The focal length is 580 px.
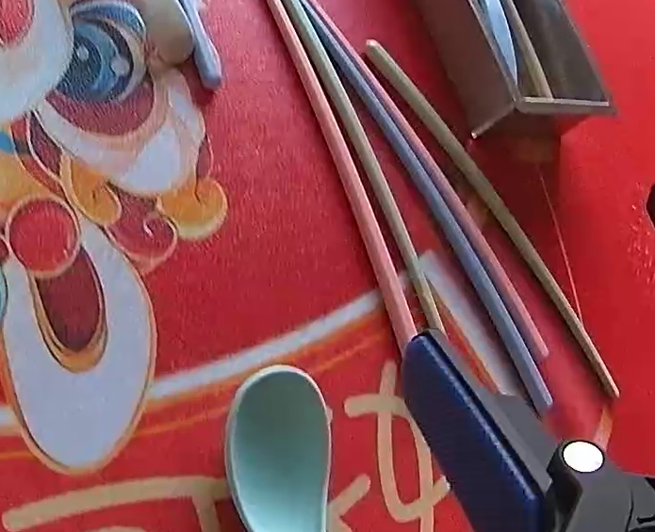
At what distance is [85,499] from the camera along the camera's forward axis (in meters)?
0.163

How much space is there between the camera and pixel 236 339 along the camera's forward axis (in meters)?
0.200

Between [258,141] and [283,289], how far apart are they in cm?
6.0

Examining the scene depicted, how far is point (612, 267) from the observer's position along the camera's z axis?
315mm

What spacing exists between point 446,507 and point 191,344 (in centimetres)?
12.6

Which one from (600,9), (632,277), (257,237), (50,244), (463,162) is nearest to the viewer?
(50,244)

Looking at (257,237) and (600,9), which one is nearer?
(257,237)

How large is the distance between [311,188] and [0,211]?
0.119m

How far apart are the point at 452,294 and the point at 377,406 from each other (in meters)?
0.062

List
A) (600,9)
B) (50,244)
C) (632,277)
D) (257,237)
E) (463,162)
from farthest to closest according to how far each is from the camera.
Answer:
(600,9), (632,277), (463,162), (257,237), (50,244)

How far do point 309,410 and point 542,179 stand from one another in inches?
7.51

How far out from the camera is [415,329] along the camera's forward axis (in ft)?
0.748

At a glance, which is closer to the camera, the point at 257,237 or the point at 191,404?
the point at 191,404

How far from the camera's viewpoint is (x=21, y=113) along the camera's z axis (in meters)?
0.183

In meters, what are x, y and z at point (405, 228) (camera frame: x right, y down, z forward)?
(0.034, -0.015, 0.248)

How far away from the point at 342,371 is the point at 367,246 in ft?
0.166

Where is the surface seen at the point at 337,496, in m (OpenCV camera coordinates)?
(0.008, 0.084, 0.203)

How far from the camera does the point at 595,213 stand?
320 millimetres

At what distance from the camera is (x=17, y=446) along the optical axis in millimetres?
157

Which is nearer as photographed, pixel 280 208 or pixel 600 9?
pixel 280 208

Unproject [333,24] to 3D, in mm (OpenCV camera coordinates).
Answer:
(6, -112, 259)

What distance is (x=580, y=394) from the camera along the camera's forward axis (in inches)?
10.85

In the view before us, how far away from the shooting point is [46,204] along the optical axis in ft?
0.590
